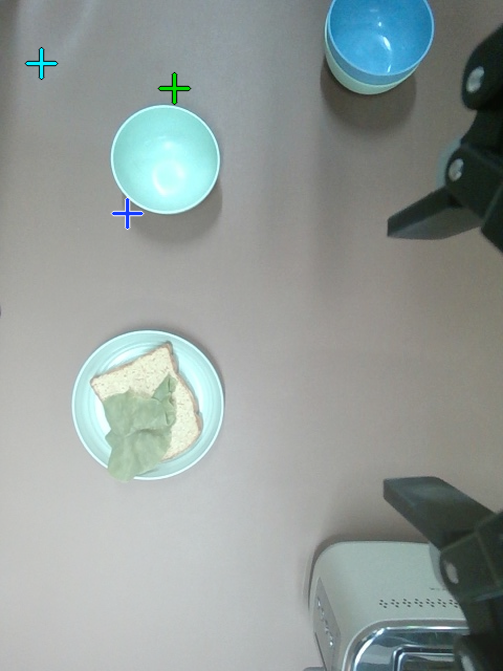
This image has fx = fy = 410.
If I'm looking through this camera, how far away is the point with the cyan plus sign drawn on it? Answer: 21.5 inches.
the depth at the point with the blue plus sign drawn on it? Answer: 21.9 inches.
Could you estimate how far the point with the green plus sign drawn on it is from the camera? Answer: 21.9 inches.
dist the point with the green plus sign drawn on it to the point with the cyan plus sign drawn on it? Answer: 7.1 inches.
